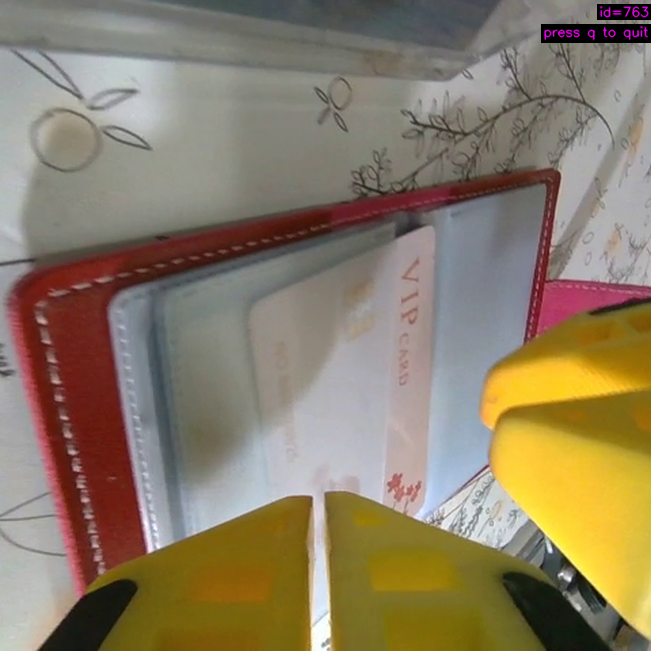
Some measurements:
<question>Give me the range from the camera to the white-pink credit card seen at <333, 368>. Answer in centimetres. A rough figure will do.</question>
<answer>11</answer>
